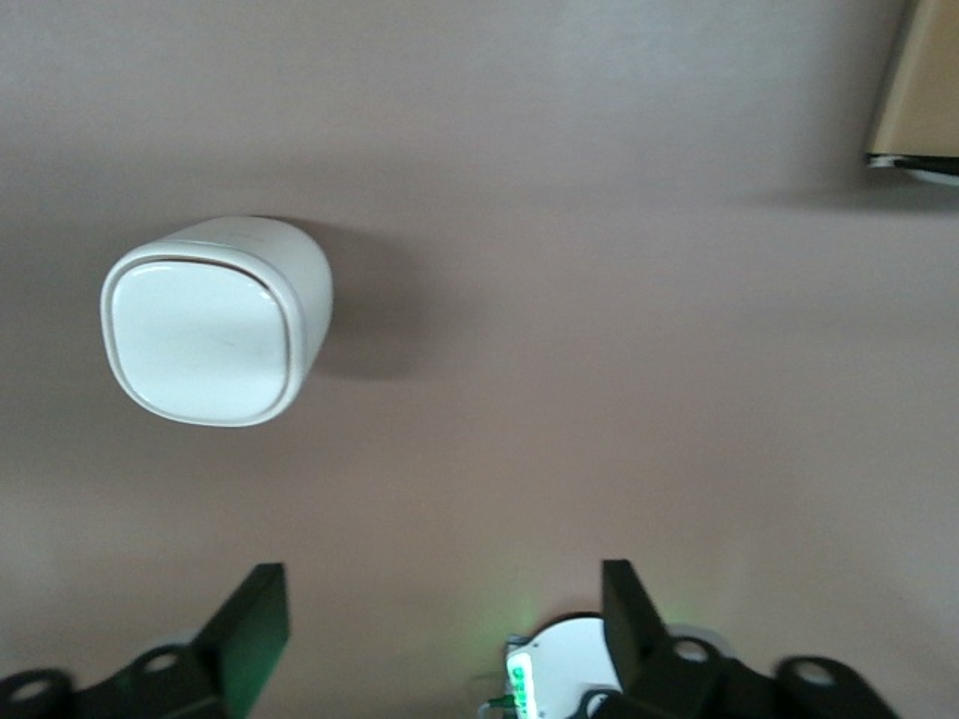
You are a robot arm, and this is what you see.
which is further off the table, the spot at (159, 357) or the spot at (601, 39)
Of the spot at (159, 357) and the spot at (601, 39), the spot at (159, 357) is higher.
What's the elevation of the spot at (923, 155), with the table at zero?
The spot at (923, 155) is 1.0 inches above the table.
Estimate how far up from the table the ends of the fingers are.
The fingertips are 14.8 inches off the table.
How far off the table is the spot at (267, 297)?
The spot at (267, 297) is 5.3 inches above the table.
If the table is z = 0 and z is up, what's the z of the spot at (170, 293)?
Measured up from the table, the spot at (170, 293) is at 5.4 inches.
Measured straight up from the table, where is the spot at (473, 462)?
Measured up from the table, the spot at (473, 462) is at 0.0 inches.
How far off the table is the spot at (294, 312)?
The spot at (294, 312) is 5.1 inches above the table.
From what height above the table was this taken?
The camera is 19.5 inches above the table.
